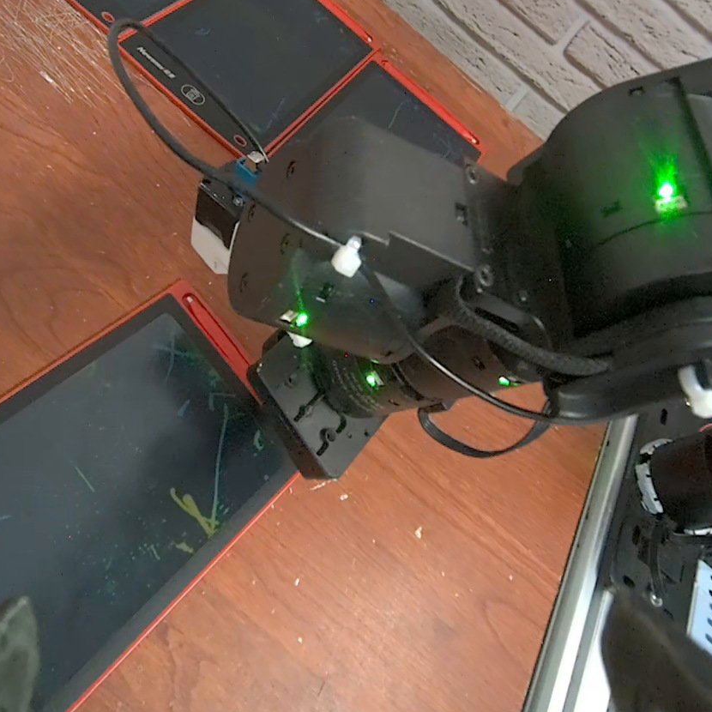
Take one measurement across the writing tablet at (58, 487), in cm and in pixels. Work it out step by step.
True size ~ 14.1 cm
Edges: (0, 399), (151, 626)
Size in the image = sqrt((151 - 0)**2 + (626 - 399)**2) = 273 px
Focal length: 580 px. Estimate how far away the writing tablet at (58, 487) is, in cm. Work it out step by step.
Depth = focal length * true size / size in the image = 580 * 14.1 / 273 = 30.0 cm
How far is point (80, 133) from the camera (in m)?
0.411
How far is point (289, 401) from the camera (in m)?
0.274
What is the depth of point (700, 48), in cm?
51.1
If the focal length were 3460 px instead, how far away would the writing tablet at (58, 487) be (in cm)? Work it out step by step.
Depth = focal length * true size / size in the image = 3460 * 14.1 / 273 = 178.7 cm
